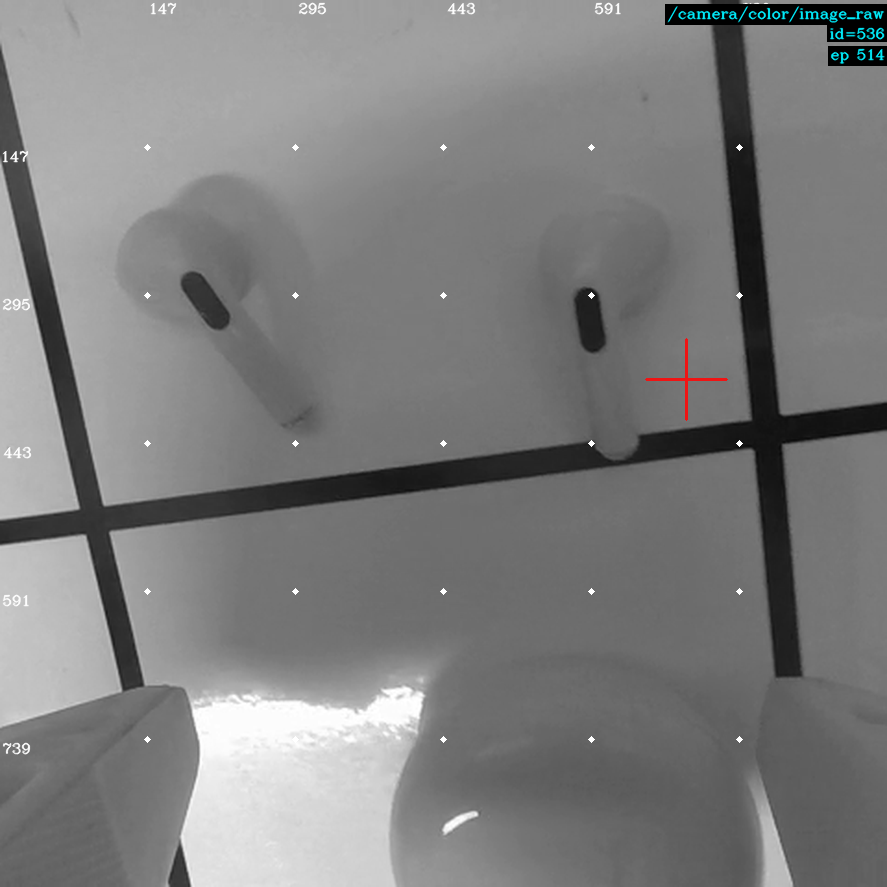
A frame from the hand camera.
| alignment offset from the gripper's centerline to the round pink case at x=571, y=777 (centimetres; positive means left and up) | -1.5, -1.9 |
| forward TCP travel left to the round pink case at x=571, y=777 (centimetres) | 0.7 |
